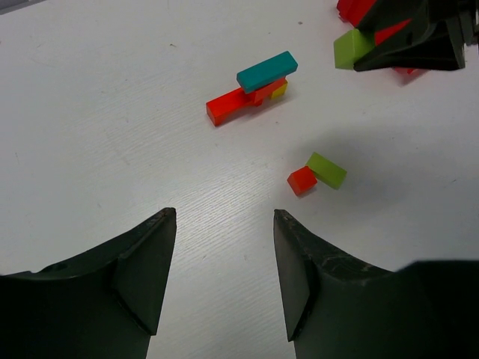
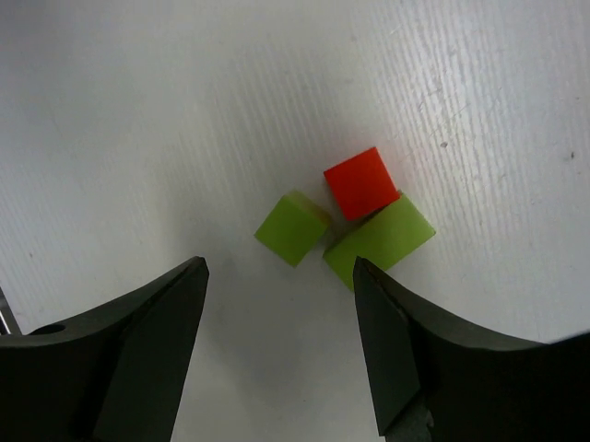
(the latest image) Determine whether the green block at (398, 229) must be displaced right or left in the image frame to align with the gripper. left
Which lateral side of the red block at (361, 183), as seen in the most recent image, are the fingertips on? left
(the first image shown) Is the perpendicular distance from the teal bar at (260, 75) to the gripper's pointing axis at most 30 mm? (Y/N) N
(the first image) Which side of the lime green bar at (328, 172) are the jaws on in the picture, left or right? left
